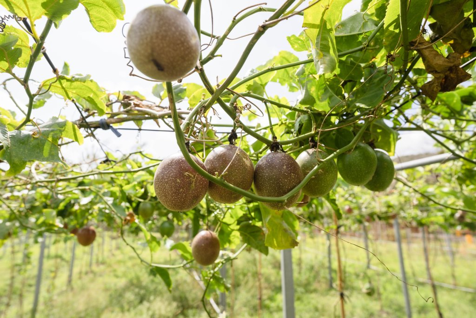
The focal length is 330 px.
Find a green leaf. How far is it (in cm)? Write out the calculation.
Position in the image: (79, 91)
Edge pixels: (46, 79), (105, 104)
Size in the image = sqrt((105 - 46)^2 + (104 - 79)^2) = 64 px
Physical size: about 8.6 cm
Distance from the camera = focal length * physical size / size in the image = 330 * 8.6 / 64 = 44.3 cm
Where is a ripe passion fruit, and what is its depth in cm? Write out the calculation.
Position in the image: (232, 173)
Edge pixels: (228, 202), (230, 144)
Size in the image = sqrt((230 - 228)^2 + (202 - 144)^2) = 58 px
Physical size: about 6.1 cm
Distance from the camera = focal length * physical size / size in the image = 330 * 6.1 / 58 = 34.7 cm
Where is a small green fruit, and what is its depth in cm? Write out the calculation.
Position in the image: (320, 176)
Edge pixels: (308, 149), (325, 194)
Size in the image = sqrt((325 - 308)^2 + (194 - 149)^2) = 48 px
Physical size: about 6.0 cm
Distance from the camera = focal length * physical size / size in the image = 330 * 6.0 / 48 = 41.2 cm
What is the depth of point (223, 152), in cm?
35.3
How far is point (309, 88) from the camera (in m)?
0.45
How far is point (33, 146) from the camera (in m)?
0.41
